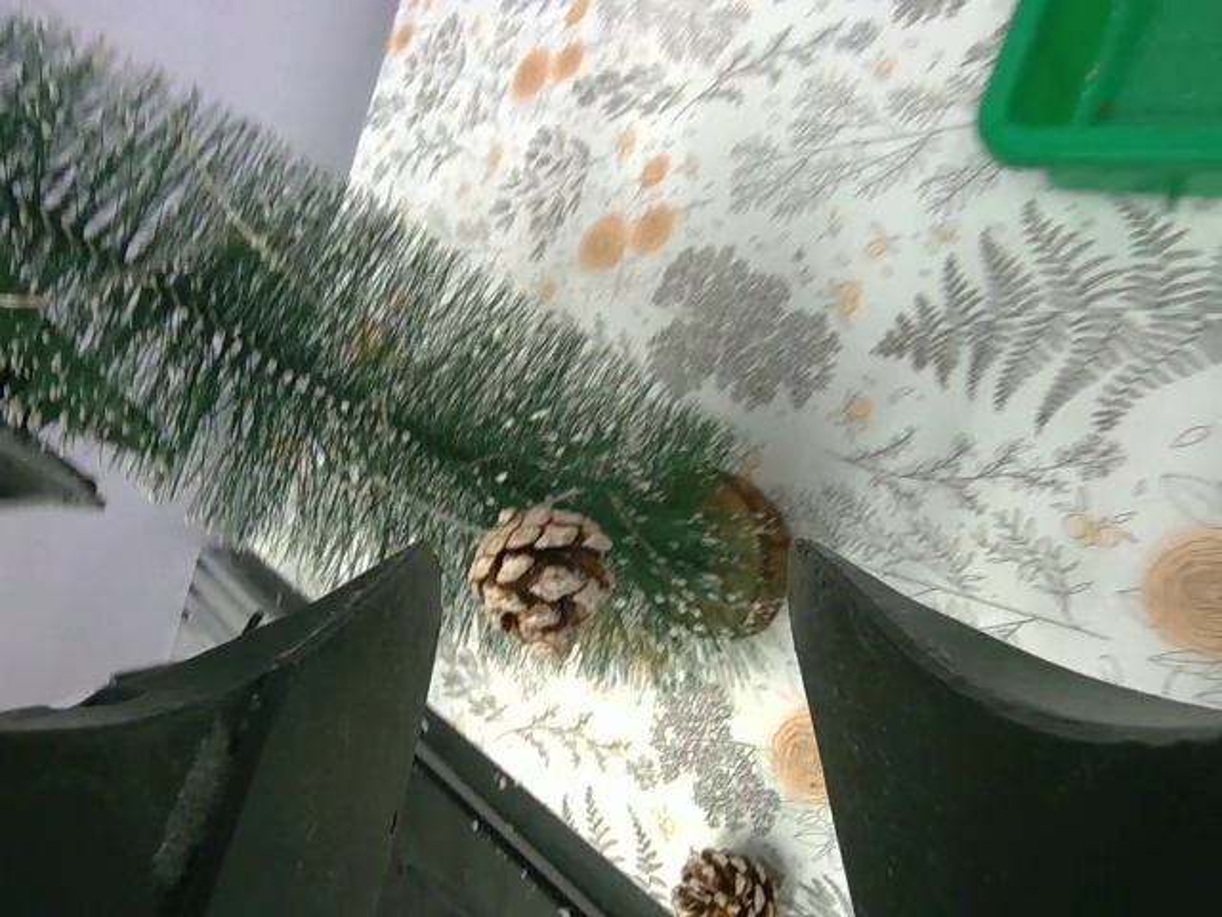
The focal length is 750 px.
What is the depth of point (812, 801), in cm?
34.0
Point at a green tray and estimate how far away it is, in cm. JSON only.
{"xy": [1104, 86], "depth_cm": 30.6}
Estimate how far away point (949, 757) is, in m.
0.077
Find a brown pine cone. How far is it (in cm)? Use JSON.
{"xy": [541, 577], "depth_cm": 19.4}
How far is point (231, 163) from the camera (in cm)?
18.2
